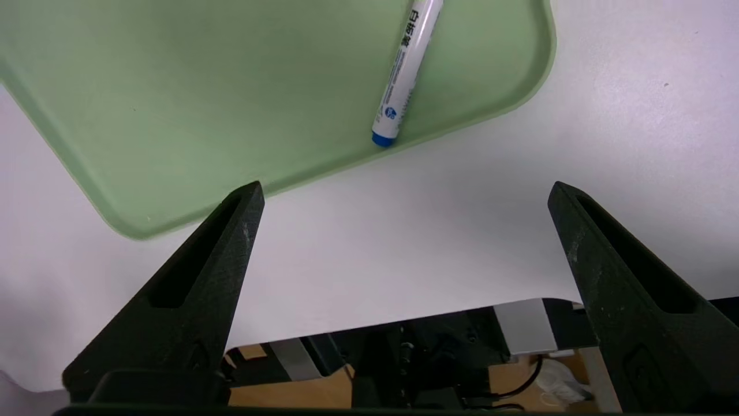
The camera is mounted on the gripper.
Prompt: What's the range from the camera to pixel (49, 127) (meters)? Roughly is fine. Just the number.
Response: 0.32

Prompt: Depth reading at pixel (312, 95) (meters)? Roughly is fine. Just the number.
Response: 0.25

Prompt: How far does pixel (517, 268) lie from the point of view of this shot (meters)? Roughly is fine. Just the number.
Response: 0.27

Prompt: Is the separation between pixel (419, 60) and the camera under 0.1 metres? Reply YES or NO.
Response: NO.

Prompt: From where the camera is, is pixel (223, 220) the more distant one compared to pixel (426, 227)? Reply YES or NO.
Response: NO.

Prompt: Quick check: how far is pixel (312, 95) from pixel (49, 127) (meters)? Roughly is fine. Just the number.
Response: 0.25

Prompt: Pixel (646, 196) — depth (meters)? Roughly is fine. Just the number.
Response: 0.22

